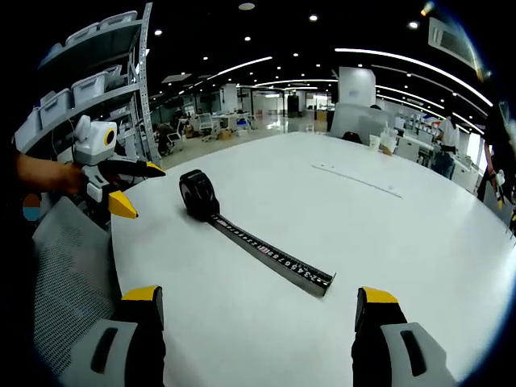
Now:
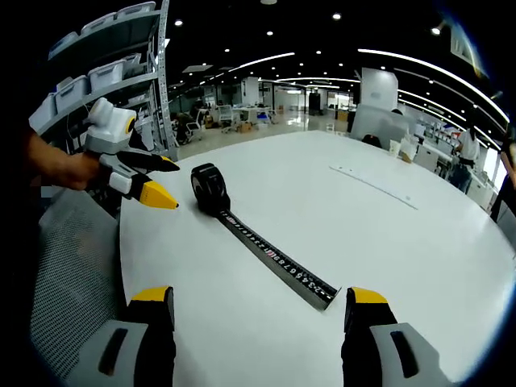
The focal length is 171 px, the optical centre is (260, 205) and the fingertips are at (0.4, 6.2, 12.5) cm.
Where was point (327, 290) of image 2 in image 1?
[323, 277]
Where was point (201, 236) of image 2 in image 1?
[193, 240]
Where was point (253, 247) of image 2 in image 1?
[246, 245]
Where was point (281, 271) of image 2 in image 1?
[276, 264]
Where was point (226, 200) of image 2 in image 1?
[215, 204]
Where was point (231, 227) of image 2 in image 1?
[223, 229]
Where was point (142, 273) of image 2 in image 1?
[137, 280]
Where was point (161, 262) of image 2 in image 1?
[155, 268]
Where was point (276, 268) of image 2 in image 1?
[271, 262]
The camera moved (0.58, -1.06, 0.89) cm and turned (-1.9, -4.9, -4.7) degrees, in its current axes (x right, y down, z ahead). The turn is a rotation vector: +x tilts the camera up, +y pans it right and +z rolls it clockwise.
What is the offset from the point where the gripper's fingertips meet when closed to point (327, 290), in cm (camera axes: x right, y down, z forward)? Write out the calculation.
In image 1: (323, 277)
Lens distortion: too large to triangulate
Estimated depth ~ 16.7 cm
Right of the camera ~ 7.6 cm
Down from the camera ~ 9.7 cm
Offset = (right, down, depth) - fingertips = (7.6, 9.7, 16.7) - (0.4, 6.2, 12.5) = (7.2, 3.5, 4.2) cm
Is that point where the fingertips would close? no
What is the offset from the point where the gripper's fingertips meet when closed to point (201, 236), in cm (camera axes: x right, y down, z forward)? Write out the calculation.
In image 1: (193, 240)
Lens distortion: small
With the camera's turn undone = (193, 240) rotated by (1.9, 4.9, 4.7) degrees = (207, 228)
Shift in y = 228 - 236 = -8 px, too small to triangulate
Estimated depth ~ 26.4 cm
Right of the camera ~ -9.6 cm
Down from the camera ~ 5.1 cm
Offset = (right, down, depth) - fingertips = (-9.6, 5.1, 26.4) - (0.4, 6.2, 12.5) = (-10.0, -1.1, 13.9) cm
Is that point where the fingertips would close? no
